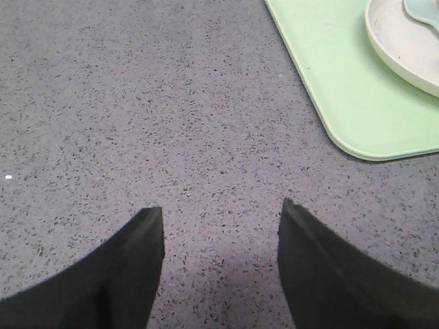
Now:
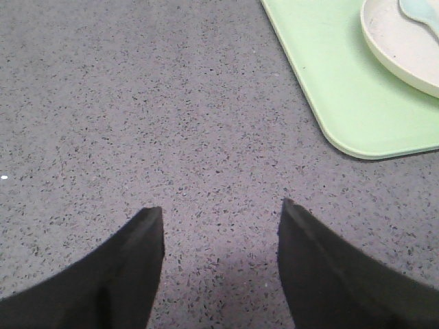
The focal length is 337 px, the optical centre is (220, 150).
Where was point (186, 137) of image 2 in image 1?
[191, 137]
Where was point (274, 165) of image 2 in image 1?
[278, 166]
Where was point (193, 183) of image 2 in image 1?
[198, 184]
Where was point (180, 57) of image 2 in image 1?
[184, 57]
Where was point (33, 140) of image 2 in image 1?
[37, 140]
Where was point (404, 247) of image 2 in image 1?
[409, 249]
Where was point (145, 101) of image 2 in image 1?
[149, 101]
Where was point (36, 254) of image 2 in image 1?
[40, 254]
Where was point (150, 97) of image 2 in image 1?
[154, 97]
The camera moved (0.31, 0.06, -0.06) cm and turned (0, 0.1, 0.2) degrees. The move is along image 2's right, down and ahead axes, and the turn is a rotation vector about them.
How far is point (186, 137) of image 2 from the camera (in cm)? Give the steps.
In image 1: (191, 137)
Lens distortion: small
Without the rotation = (191, 137) rotated by (0, -0.1, -0.2) degrees = (190, 137)
Disparity in x = 190 - 186 = 4 px, too small to triangulate
Depth by eye ≈ 28.2 cm
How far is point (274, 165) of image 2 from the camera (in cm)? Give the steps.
In image 1: (278, 166)
Lens distortion: small
Without the rotation = (278, 166) rotated by (0, -0.1, -0.2) degrees = (277, 166)
Disparity in x = 277 - 274 = 3 px, too small to triangulate
Depth by eye ≈ 26.6 cm
